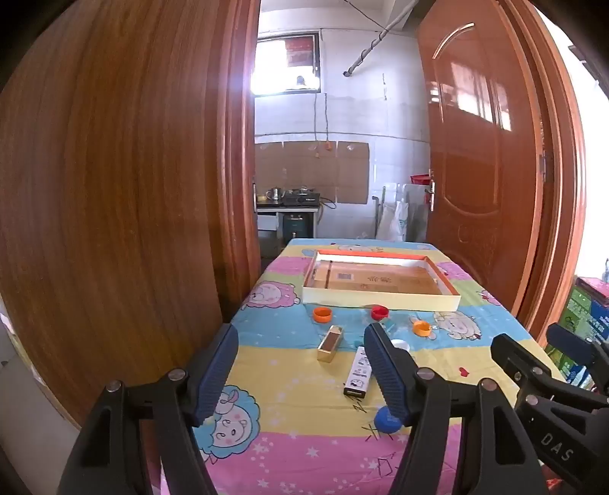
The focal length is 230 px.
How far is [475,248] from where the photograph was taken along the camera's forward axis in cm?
78.2

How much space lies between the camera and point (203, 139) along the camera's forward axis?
0.898 ft

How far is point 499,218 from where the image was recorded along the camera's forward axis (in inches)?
23.88

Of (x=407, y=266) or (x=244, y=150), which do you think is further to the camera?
(x=407, y=266)

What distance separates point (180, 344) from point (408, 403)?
0.888ft

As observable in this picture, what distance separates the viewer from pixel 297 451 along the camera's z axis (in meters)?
0.161

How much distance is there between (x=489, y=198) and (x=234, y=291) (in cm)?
92.9

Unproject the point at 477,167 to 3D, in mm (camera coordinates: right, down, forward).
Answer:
(722, -407, 696)

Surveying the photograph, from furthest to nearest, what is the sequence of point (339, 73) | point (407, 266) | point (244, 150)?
point (339, 73) > point (407, 266) > point (244, 150)

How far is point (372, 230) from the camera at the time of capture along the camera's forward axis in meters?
2.358

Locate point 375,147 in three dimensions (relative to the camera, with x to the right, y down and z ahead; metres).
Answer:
(0.755, -1.232, 2.114)

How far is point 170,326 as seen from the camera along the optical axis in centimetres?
23.3

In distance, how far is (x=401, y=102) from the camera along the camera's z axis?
188.5cm

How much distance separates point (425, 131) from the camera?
6.450ft

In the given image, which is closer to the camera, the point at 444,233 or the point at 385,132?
the point at 444,233

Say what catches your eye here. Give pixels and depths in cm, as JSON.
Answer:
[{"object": "white-printed box", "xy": [358, 375], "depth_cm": 24.0}]

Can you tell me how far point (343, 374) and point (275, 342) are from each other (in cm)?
10.5

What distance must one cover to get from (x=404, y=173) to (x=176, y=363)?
8.355 ft
